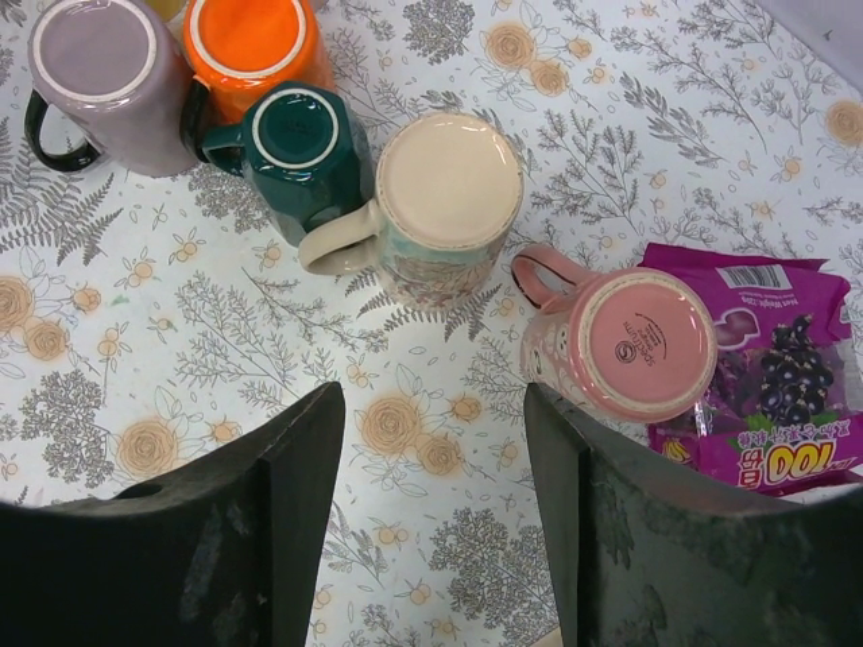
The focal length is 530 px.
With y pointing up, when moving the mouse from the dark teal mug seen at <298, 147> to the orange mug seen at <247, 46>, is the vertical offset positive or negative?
positive

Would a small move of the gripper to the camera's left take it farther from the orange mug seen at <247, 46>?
no

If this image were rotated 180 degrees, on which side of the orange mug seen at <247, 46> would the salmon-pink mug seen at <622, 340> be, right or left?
left

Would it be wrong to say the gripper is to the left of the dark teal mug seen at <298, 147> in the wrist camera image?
yes

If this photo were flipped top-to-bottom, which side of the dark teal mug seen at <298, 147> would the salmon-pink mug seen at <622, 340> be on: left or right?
right

